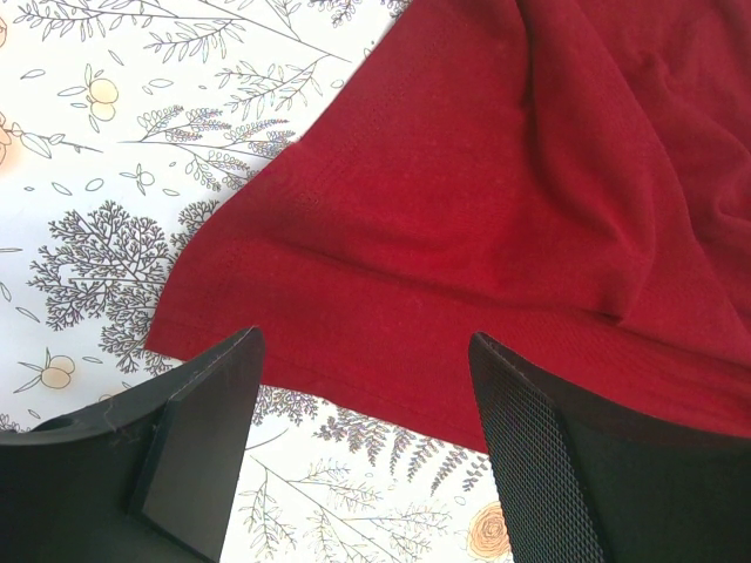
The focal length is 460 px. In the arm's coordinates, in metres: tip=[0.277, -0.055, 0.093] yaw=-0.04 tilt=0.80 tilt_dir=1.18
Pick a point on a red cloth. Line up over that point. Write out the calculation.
Red cloth: at (525, 175)
Where the gripper would land: (312, 304)
Gap right in the picture ≈ 0.112 m
Gap up in the picture ≈ 0.064 m
Picture right, in the arm's axes = (cos(yaw), sin(yaw)) = (cos(-0.04), sin(-0.04)) = (0.999, -0.040)
Picture up, in the arm's axes = (-sin(yaw), cos(yaw)) = (0.040, 0.999)
Move = gap right × picture right + gap up × picture up = 0.112 × (0.999, -0.040) + 0.064 × (0.040, 0.999) = (0.114, 0.059) m
Goal = tip + move = (0.277, -0.055) + (0.114, 0.059) = (0.391, 0.004) m
Length of the move = √(0.114² + 0.059²) = 0.128 m
Already lined up (within 0.02 m)? 0.128 ≥ 0.02, so no
